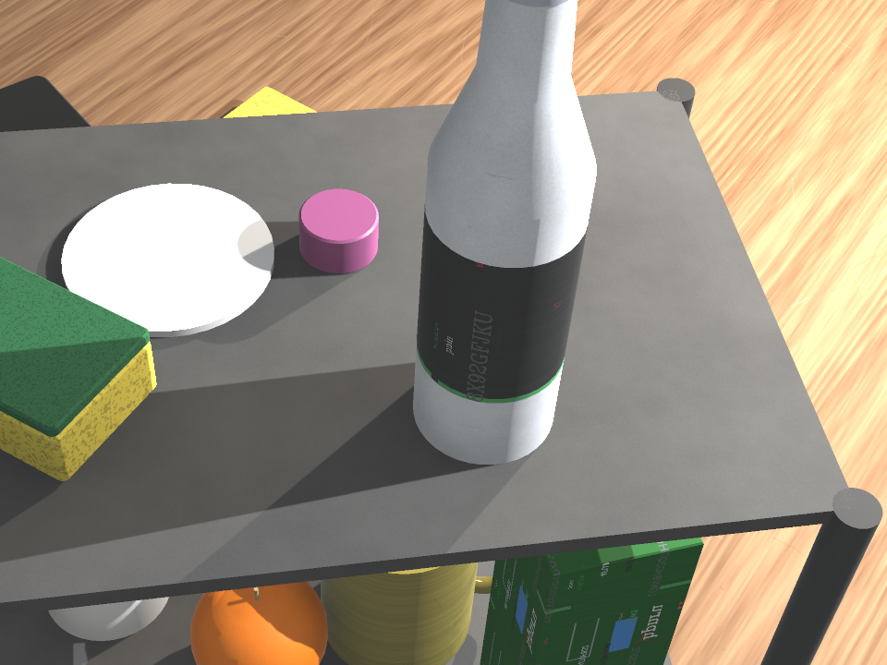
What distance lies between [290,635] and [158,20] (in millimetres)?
686

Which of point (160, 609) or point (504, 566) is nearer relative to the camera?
point (504, 566)

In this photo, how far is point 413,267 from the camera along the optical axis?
2.174ft

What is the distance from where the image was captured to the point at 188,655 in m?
0.849

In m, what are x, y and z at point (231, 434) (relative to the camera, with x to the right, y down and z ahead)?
(-0.088, 0.042, 0.591)

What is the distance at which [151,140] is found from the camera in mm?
712

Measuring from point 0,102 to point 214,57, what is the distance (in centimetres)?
18.7

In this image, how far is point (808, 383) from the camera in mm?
1032

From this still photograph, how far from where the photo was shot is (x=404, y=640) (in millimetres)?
812

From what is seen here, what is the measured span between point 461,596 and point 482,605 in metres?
0.077

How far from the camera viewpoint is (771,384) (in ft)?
2.053

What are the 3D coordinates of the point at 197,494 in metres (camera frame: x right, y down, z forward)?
(-0.098, 0.065, 0.570)

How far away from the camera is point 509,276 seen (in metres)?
0.506

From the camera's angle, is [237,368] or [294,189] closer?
[237,368]

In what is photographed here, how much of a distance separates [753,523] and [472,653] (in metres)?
0.323

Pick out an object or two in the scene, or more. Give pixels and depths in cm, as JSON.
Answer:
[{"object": "coaster", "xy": [170, 258], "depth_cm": 65.2}]

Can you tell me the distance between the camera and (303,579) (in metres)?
0.555
